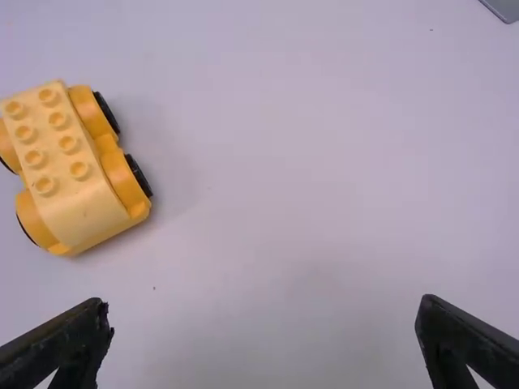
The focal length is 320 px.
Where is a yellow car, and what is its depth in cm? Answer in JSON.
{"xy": [69, 166], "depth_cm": 14.6}
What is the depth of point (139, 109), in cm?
20.8
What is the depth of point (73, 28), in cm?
23.0
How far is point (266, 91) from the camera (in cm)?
21.8
